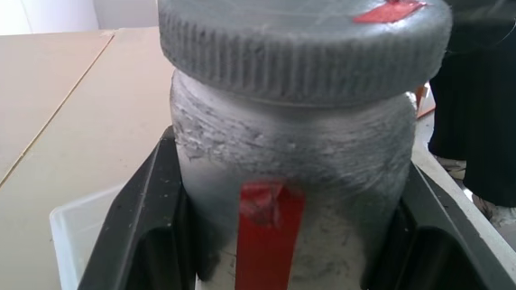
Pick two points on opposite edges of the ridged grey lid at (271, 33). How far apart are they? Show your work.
True span ~ 4.5 cm
Opposite edges: (160, 27), (446, 43)
Span in pixels = sqrt((446 - 160)**2 + (43 - 27)**2) = 286 px
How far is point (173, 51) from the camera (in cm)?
5.5
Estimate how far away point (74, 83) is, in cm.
48.5
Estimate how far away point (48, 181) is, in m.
0.310
